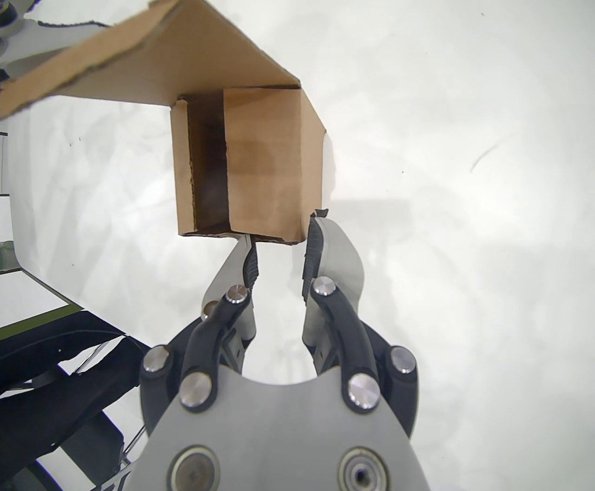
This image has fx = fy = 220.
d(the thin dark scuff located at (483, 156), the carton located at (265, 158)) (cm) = 15.6
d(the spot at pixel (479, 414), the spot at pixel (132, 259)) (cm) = 40.4
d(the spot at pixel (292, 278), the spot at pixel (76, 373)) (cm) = 80.9
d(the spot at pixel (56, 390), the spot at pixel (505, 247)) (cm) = 92.9
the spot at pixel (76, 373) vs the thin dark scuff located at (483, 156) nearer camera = thin dark scuff located at (483, 156)
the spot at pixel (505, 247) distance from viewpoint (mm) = 152
